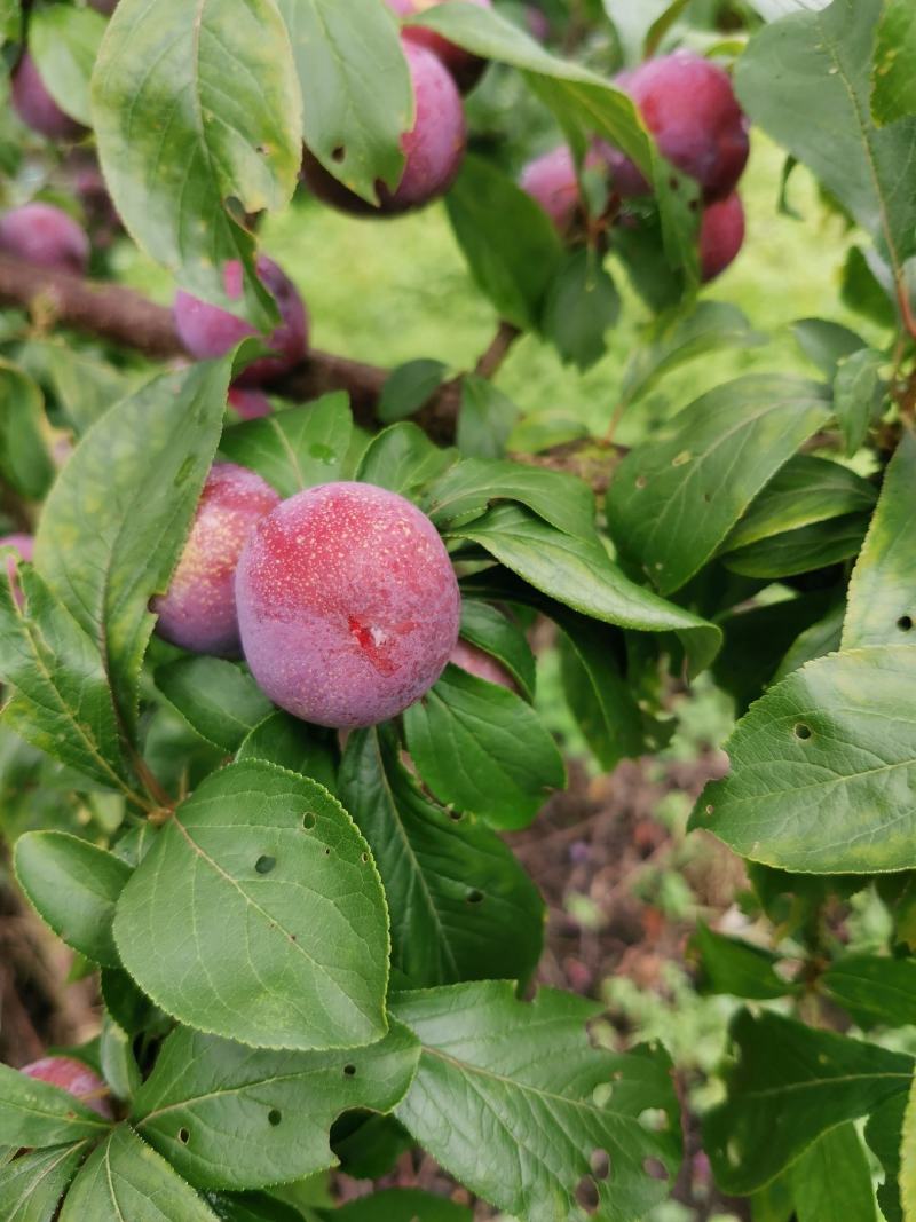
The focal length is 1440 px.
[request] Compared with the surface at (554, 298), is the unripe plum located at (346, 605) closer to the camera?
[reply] yes
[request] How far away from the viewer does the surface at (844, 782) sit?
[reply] roughly 9.8 in
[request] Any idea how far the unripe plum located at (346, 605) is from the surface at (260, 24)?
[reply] roughly 4.4 in
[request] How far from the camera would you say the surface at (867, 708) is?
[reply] roughly 9.8 in
